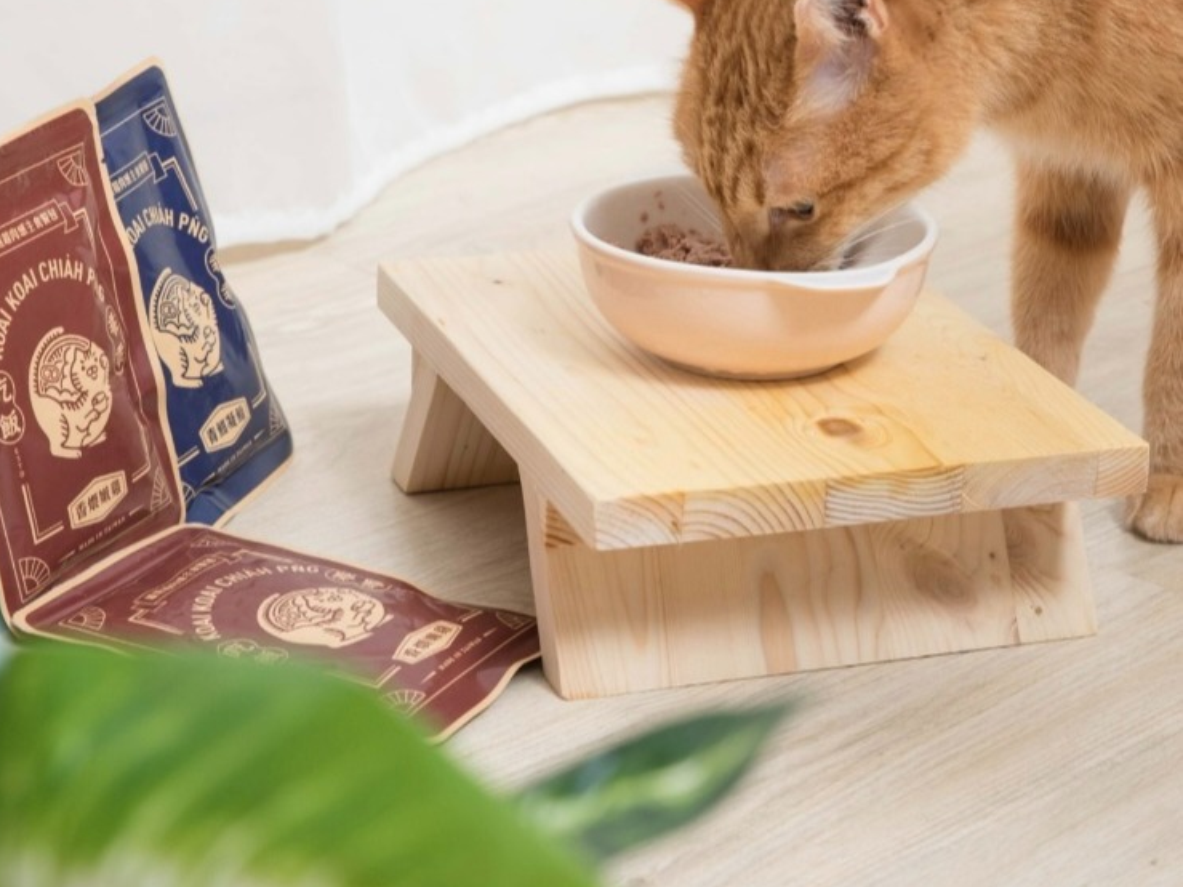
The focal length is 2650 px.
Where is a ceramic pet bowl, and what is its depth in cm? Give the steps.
Location: (745, 297)
Edge pixels: (581, 264), (908, 309)
Apparent size = sqrt((908 - 581)^2 + (309 - 264)^2) = 330 px
Actual size ≈ 12.6 cm
Distance from the camera = focal length * actual size / apparent size = 2650 * 12.6 / 330 = 101.2 cm
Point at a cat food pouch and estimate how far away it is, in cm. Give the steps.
Location: (296, 617)
Edge pixels: (42, 598), (537, 655)
Apparent size = sqrt((537 - 42)^2 + (655 - 598)^2) = 498 px
Actual size ≈ 19.3 cm
Distance from the camera = focal length * actual size / apparent size = 2650 * 19.3 / 498 = 102.7 cm
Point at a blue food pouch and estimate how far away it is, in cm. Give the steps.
Location: (189, 306)
Edge pixels: (128, 76), (240, 501)
Apparent size = sqrt((240 - 128)^2 + (501 - 76)^2) = 440 px
Actual size ≈ 18.7 cm
Distance from the camera = focal length * actual size / apparent size = 2650 * 18.7 / 440 = 112.6 cm
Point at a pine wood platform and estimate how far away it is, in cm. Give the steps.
Location: (749, 484)
Edge pixels: (410, 420), (1082, 554)
Apparent size = sqrt((1082 - 410)^2 + (554 - 420)^2) = 685 px
Actual size ≈ 26.0 cm
Distance from the camera = focal length * actual size / apparent size = 2650 * 26.0 / 685 = 100.6 cm
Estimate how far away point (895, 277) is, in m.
1.002
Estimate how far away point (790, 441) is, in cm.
97.4
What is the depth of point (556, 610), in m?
0.988
